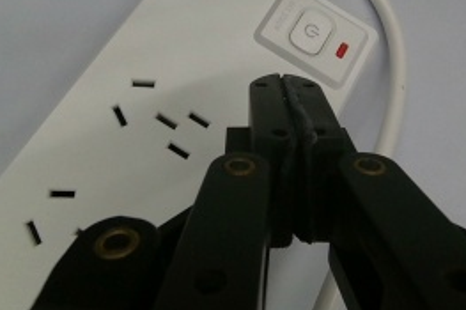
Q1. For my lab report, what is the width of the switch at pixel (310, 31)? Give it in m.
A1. roughly 0.012 m

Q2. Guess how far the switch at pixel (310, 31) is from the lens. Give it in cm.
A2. roughly 14.7 cm

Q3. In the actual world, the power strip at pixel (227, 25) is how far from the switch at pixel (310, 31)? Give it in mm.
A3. roughly 32 mm

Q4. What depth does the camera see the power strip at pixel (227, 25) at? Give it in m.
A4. roughly 0.145 m

